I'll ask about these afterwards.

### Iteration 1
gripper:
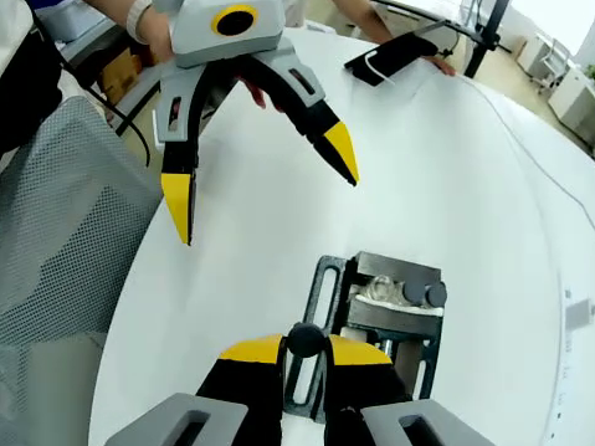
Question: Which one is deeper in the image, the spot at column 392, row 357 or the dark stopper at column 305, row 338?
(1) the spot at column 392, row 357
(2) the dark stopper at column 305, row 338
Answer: (1) the spot at column 392, row 357


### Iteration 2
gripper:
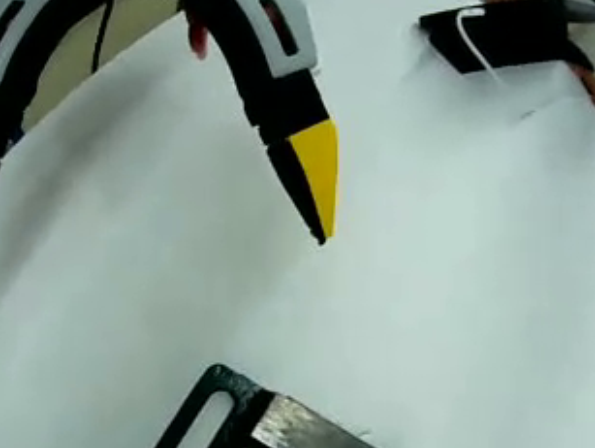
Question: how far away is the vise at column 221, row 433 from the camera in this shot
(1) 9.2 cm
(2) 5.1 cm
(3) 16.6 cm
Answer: (3) 16.6 cm

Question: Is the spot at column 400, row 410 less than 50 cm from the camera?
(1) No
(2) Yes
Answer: (2) Yes

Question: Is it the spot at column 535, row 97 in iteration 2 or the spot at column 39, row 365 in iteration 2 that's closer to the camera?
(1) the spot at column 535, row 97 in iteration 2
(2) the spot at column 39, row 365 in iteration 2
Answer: (2) the spot at column 39, row 365 in iteration 2


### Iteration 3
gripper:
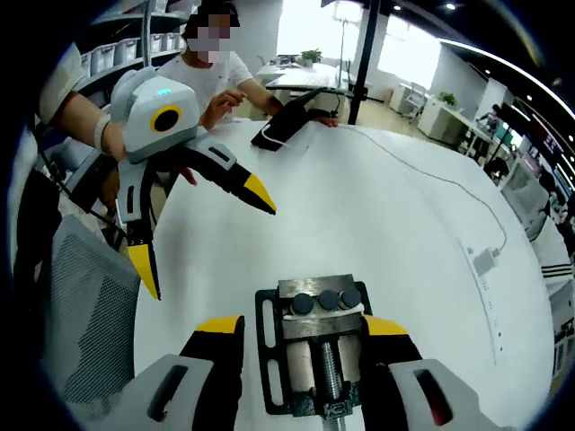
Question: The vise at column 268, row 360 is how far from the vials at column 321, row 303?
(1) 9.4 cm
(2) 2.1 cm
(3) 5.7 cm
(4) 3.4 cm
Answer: (1) 9.4 cm


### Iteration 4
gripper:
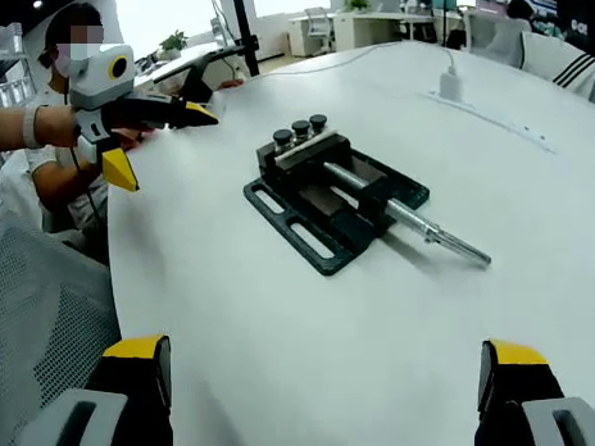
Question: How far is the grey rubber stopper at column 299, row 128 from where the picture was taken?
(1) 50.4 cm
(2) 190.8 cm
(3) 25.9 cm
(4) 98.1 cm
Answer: (3) 25.9 cm

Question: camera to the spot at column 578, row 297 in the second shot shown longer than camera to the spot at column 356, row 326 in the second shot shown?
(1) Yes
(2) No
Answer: (1) Yes

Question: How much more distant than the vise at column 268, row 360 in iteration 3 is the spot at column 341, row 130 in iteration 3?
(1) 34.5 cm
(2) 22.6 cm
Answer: (1) 34.5 cm

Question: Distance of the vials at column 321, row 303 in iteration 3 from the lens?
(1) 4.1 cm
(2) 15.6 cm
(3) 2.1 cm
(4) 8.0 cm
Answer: (2) 15.6 cm

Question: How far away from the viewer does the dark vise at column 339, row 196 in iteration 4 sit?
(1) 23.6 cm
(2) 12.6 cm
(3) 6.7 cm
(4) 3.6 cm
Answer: (1) 23.6 cm

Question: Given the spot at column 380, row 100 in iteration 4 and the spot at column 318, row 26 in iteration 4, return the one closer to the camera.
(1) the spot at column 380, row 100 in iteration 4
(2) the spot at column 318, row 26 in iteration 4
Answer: (1) the spot at column 380, row 100 in iteration 4

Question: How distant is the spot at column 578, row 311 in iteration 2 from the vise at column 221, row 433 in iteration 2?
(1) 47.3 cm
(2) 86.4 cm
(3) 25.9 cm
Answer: (3) 25.9 cm

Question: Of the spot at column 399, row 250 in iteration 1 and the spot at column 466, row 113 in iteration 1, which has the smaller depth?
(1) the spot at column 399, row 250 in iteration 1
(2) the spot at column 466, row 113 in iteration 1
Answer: (1) the spot at column 399, row 250 in iteration 1

